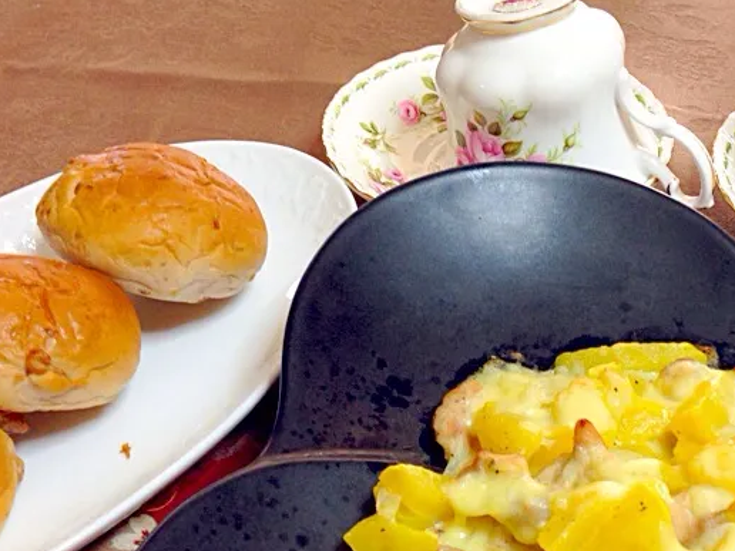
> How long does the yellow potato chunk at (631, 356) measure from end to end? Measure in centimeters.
About 4.6 centimetres
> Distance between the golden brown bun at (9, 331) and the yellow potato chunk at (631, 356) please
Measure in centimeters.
About 18.5 centimetres
